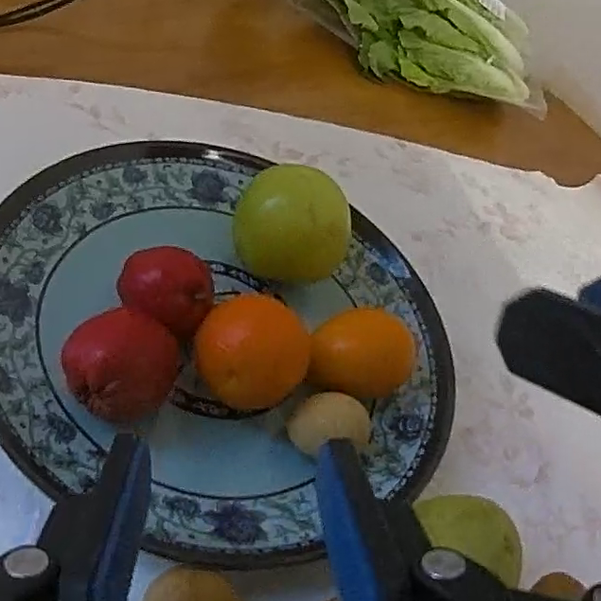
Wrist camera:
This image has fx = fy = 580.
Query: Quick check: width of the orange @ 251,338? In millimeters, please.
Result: Looks like 34 mm.
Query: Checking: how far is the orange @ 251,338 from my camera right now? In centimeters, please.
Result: 16.7 cm.
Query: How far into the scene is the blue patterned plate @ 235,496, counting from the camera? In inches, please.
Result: Looks like 6.6 in.
